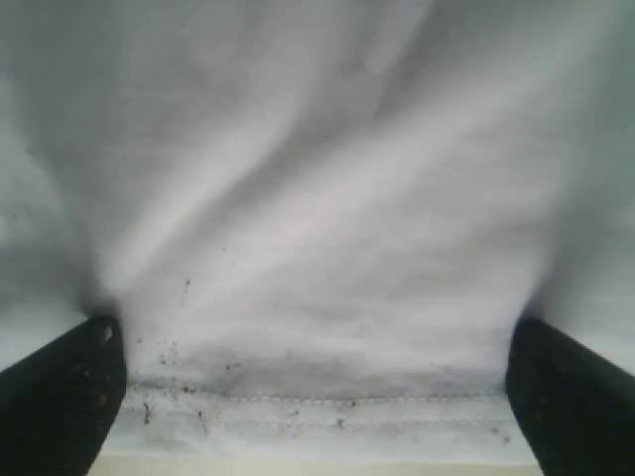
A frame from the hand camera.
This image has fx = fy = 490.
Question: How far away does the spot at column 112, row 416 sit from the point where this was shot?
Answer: about 11.4 cm

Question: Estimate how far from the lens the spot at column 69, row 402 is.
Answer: about 9.6 cm

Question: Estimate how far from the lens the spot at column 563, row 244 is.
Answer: about 10.5 cm

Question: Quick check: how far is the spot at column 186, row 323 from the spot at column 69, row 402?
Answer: about 2.7 cm

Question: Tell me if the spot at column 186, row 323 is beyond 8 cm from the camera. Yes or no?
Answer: yes

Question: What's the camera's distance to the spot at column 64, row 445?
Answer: about 9.5 cm

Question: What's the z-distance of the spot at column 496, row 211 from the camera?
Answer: about 10.2 cm

